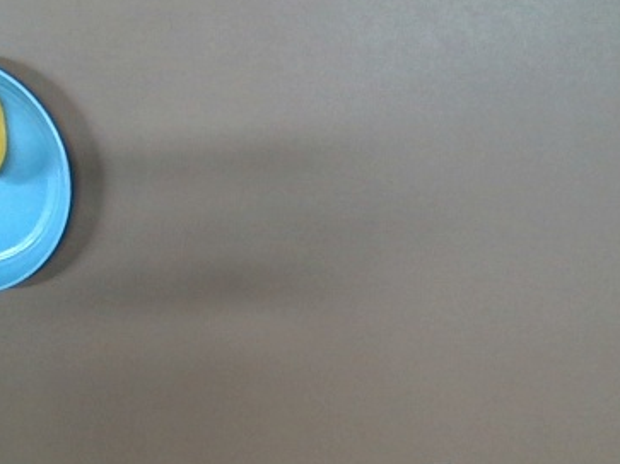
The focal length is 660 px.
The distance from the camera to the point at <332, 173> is 0.527 m.
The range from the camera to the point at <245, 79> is 0.513 m.
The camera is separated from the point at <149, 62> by 0.514 m.
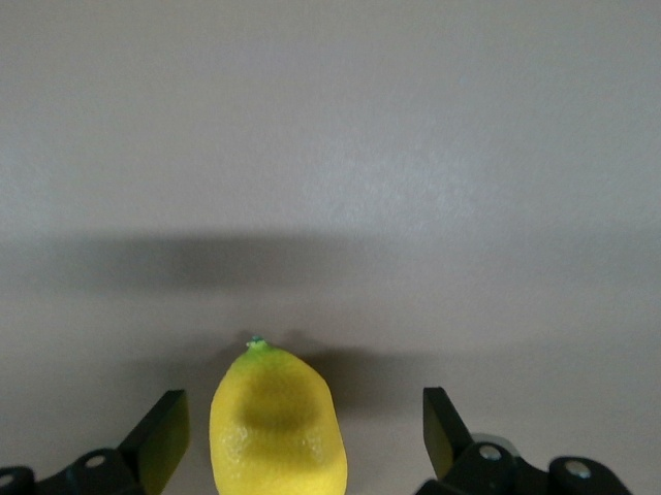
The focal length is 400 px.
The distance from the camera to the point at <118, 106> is 0.205 m.
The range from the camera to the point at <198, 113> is 0.207 m.
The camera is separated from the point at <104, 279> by 0.211 m.
